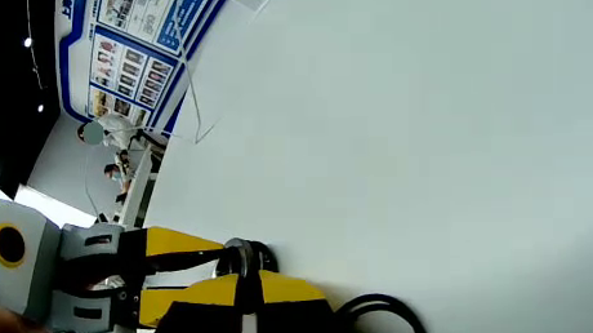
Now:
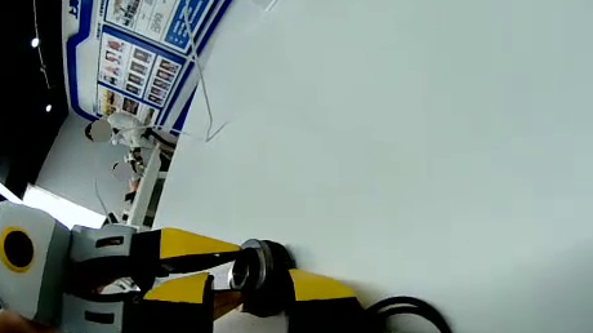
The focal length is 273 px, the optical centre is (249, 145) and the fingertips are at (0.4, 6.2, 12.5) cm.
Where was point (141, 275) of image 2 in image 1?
[129, 273]
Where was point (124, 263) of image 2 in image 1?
[112, 261]
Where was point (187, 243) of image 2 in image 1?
[172, 241]
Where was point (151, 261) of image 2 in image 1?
[139, 259]
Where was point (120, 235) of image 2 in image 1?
[109, 234]
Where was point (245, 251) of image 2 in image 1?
[228, 249]
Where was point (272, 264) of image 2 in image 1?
[253, 263]
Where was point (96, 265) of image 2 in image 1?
[85, 262]
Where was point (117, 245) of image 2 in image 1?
[106, 244]
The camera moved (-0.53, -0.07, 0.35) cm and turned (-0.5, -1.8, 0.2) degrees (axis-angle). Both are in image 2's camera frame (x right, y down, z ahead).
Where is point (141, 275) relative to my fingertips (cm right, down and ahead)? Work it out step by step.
Same point in image 1: (129, 273)
Lens distortion: too large to triangulate
Estimated depth ≈ 15.4 cm
Right of the camera ≈ -7.0 cm
Down from the camera ≈ 8.5 cm
Offset = (right, down, depth) - fingertips = (-7.0, 8.5, 15.4) - (0.4, 6.2, 12.5) = (-7.4, 2.3, 2.9) cm
Is that point where the fingertips would close? no
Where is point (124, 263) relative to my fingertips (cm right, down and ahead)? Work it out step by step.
Same point in image 1: (112, 261)
Lens distortion: too large to triangulate
Estimated depth ≈ 14.8 cm
Right of the camera ≈ -7.9 cm
Down from the camera ≈ 7.5 cm
Offset = (right, down, depth) - fingertips = (-7.9, 7.5, 14.8) - (0.4, 6.2, 12.5) = (-8.3, 1.3, 2.3) cm
Is that point where the fingertips would close? no
